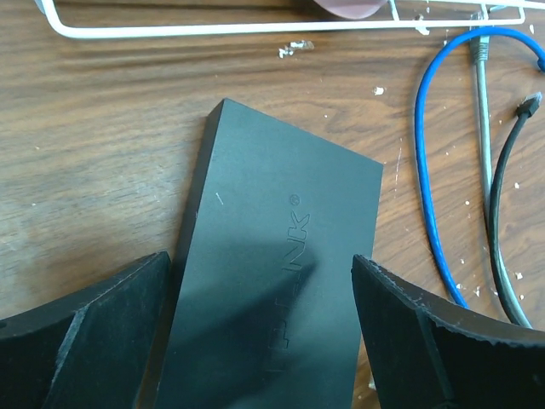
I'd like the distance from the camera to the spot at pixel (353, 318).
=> The camera depth at the spot at pixel (353, 318) is 17.2 centimetres.
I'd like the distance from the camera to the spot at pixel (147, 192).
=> The camera depth at the spot at pixel (147, 192) is 15.2 centimetres.
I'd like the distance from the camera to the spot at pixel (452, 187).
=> The camera depth at the spot at pixel (452, 187) is 26.1 centimetres.
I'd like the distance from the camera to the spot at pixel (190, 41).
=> The camera depth at the spot at pixel (190, 41) is 16.6 centimetres.
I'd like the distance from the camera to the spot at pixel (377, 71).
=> The camera depth at the spot at pixel (377, 71) is 23.0 centimetres.
